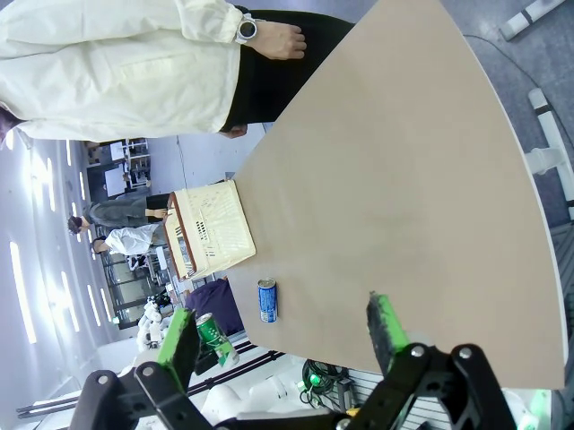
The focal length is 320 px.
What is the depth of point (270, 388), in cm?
107.8
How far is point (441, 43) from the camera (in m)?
0.34
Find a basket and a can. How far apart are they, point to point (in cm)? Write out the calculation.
Basket: pixel (208, 235), depth ≈ 95.4 cm
Can: pixel (267, 286), depth ≈ 92.2 cm
Offset in the image plane ≈ 23.3 cm
Depth offset = 95.4 − 92.2 = 3.2 cm
Total distance = √(offset in the image plane² + depth offset²) = √(23.3² + 3.2²) = 23.5 cm
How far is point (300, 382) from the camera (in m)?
1.09
